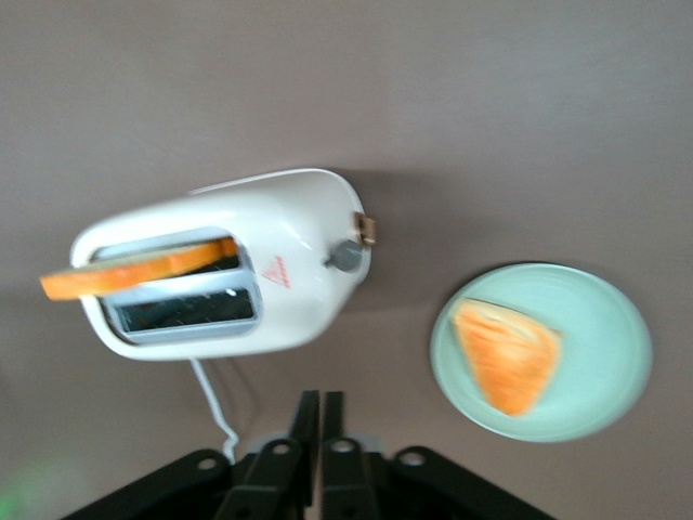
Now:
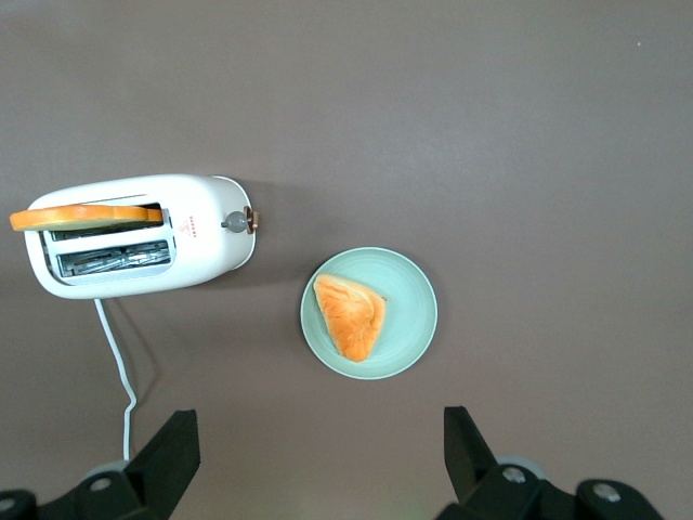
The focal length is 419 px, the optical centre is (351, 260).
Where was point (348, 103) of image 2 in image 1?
[507, 37]
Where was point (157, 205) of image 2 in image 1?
[231, 239]
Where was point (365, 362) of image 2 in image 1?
[527, 418]
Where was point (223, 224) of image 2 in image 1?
[326, 261]
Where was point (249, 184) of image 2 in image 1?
[358, 176]
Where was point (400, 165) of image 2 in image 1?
[593, 131]
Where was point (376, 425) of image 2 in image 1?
[536, 489]
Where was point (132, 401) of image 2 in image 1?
[232, 437]
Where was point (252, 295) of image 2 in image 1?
[368, 322]
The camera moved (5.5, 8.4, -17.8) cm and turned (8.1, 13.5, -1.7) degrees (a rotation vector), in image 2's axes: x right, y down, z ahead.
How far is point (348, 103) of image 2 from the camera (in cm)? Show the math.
Match in image 1: (507, 37)
Lens distortion: small
Corrected for the turn = (507, 37) rotated by (-8.1, -13.5, 1.7) degrees = (401, 121)
Parallax in x = 401 - 348 = 53 px
Pixels from centre = 401 - 351 = 50 px
Depth = (focal length * move right - pixels from centre * move ahead) / parallax = (419 * 5.5 - 50 * (-17.8)) / 53 = (2304.5 - (-890)) / 53 = 3194.5 / 53 = 60.3 cm
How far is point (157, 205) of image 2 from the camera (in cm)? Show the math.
Match in image 1: (231, 239)
Lens distortion: small
Corrected for the turn = (231, 239) rotated by (-8.1, -13.5, 1.7) degrees = (113, 294)
Parallax in y = 294 - 205 = 89 px
Pixels from centre = 294 - 260 = 34 px
Depth = (focal length * move down - pixels from centre * move ahead) / parallax = (419 * 8.4 - 34 * (-17.8)) / 89 = (3519.6 - (-605.2)) / 89 = 4124.8 / 89 = 46.3 cm
